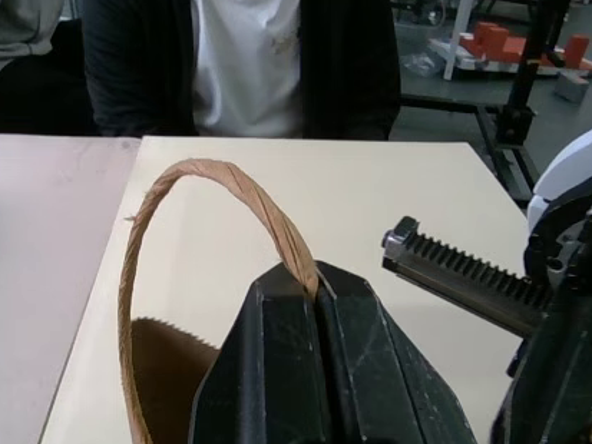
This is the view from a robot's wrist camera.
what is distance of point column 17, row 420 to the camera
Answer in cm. About 32.1 centimetres
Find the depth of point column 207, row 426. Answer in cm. About 6.2 centimetres
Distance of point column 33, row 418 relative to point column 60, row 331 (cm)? About 7.7 centimetres
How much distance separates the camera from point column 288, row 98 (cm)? About 92.7 centimetres
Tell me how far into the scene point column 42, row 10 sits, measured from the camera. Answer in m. About 1.260 metres
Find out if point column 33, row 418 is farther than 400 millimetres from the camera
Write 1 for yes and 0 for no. 0
